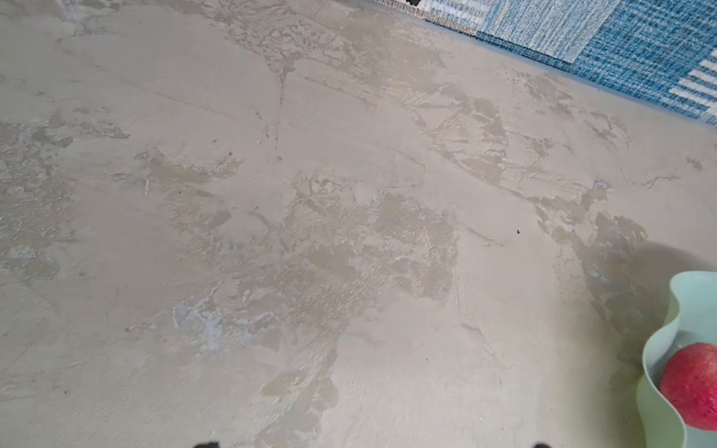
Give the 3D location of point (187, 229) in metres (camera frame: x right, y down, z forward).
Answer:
(-0.121, 0.005, 0.277)

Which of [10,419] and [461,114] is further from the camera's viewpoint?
[461,114]

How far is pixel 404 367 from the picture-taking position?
10.42 inches

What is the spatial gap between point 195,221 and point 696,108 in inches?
25.36

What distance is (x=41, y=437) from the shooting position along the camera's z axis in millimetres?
206

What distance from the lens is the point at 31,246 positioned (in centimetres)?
25.0

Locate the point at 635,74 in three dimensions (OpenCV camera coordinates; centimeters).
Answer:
(35.9, -17.9, 49.3)

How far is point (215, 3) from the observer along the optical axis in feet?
1.261

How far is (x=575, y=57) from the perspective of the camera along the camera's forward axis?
487mm

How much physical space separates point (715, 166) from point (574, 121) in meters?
0.198

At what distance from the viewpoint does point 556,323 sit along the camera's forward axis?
308 millimetres

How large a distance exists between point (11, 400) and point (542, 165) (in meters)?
0.441

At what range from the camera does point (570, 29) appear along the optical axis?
462 mm

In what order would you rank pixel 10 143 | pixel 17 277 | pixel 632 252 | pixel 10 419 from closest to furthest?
1. pixel 10 419
2. pixel 17 277
3. pixel 10 143
4. pixel 632 252

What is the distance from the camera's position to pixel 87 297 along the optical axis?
243 millimetres

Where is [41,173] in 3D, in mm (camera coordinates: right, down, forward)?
(-216, -31, 272)

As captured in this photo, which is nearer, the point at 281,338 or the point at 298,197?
the point at 281,338

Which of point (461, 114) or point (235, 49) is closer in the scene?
point (235, 49)

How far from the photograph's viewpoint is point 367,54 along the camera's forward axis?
1.313 ft

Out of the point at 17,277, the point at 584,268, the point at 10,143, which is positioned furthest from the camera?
the point at 584,268

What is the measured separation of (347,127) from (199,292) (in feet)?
0.596

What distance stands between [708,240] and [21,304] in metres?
0.598

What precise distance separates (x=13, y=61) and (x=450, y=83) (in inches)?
14.69
